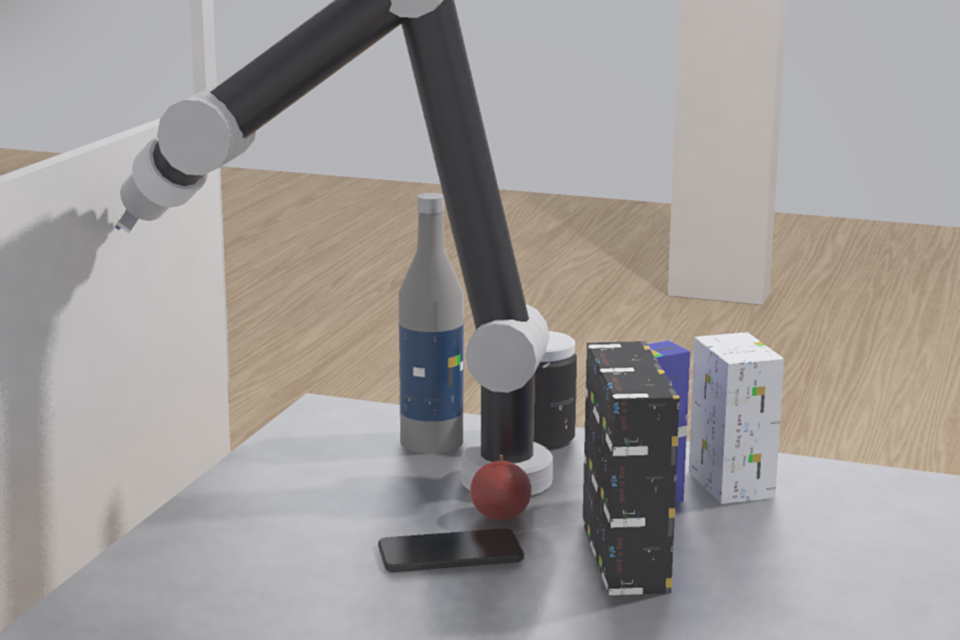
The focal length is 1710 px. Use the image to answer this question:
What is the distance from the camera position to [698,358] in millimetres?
1899

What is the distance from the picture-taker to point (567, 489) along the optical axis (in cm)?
190.7

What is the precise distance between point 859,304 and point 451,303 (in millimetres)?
3505

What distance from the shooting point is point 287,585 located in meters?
1.678

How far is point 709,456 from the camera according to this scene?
1.891 meters

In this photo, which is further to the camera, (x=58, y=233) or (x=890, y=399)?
(x=890, y=399)

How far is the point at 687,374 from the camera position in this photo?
1830mm

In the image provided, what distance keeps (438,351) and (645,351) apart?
1.053ft

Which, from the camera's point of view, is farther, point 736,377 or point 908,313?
point 908,313

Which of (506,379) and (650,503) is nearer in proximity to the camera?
(650,503)

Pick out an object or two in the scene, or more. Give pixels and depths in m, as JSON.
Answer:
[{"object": "bottle", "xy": [431, 341], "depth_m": 1.965}]

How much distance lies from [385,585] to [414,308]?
391mm

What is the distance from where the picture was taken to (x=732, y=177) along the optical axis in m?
5.151

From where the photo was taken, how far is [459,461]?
6.509 ft

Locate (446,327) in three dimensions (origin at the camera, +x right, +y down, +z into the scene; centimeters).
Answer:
(-3.8, 0.9, 196.5)

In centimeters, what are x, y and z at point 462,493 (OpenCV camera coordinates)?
(-1.9, 19.2, 189.5)

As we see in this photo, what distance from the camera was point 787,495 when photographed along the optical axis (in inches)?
74.56

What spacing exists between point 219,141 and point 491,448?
0.454 metres
